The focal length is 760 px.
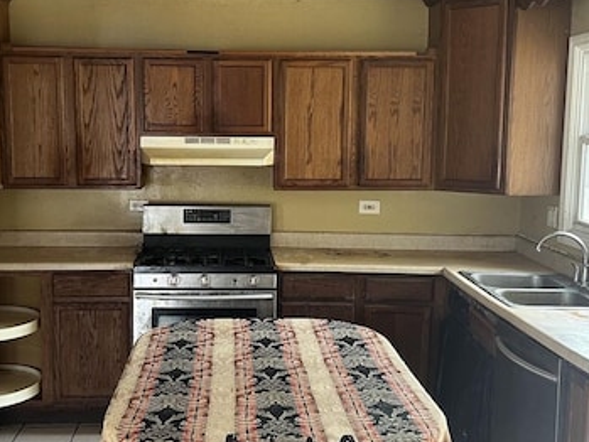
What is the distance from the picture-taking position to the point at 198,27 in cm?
437

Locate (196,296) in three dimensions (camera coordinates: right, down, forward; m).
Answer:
(-0.51, 0.39, 3.92)

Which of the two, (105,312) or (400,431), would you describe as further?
(105,312)

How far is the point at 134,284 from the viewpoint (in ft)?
12.9

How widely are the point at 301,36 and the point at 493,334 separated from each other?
82.5 inches

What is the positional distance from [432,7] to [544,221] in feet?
4.38

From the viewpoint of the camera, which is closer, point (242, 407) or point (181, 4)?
point (242, 407)

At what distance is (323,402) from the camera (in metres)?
2.16

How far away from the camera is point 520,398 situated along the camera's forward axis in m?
2.97

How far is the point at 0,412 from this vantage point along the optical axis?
13.2 ft

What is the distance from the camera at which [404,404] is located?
7.06 ft

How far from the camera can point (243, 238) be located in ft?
14.7

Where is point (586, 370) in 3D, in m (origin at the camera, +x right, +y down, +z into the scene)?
(0.91, 0.47, 2.43)

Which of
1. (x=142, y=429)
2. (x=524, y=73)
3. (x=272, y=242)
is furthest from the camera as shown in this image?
(x=272, y=242)

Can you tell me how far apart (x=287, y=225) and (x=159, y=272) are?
96 centimetres

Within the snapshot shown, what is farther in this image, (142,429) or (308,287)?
(308,287)

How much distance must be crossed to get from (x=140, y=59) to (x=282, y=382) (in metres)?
2.39

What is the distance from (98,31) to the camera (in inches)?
169

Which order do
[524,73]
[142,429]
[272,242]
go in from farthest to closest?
[272,242], [524,73], [142,429]

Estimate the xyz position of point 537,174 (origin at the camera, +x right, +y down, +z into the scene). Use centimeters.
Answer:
(122, -23, 390)

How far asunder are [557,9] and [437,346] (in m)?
1.79

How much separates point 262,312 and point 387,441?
2081 millimetres

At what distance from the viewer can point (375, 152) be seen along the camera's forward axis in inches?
168
